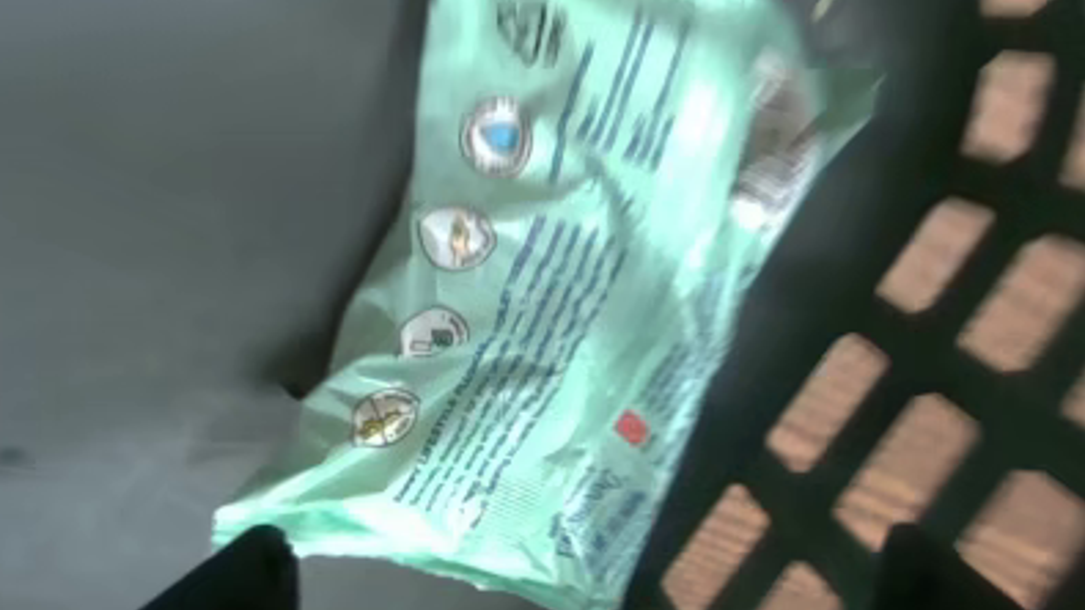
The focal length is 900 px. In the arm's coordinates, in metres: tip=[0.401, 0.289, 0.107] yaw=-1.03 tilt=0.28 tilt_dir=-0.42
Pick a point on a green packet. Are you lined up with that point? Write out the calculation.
Green packet: at (633, 127)
Spot straight below the gripper: (482, 359)
Offset right in the picture: about 0.023 m
Offset up in the picture: about 0.039 m
Picture right, in the arm's axes = (cos(yaw), sin(yaw)) = (cos(-1.03), sin(-1.03)) = (0.515, -0.857)
Picture up, in the arm's axes = (-sin(yaw), cos(yaw)) = (0.857, 0.515)
Move = offset right * picture right + offset up * picture up = 0.023 * (0.515, -0.857) + 0.039 * (0.857, 0.515) = (0.045, 0.000) m
New position = tip + move = (0.401, 0.289) + (0.045, 0.000) = (0.446, 0.289) m
Distance to move = sqrt(0.045^2 + 0.000^2) = 0.045 m
Lined up (within 0.02 m)? 0.045 >= 0.02, so no
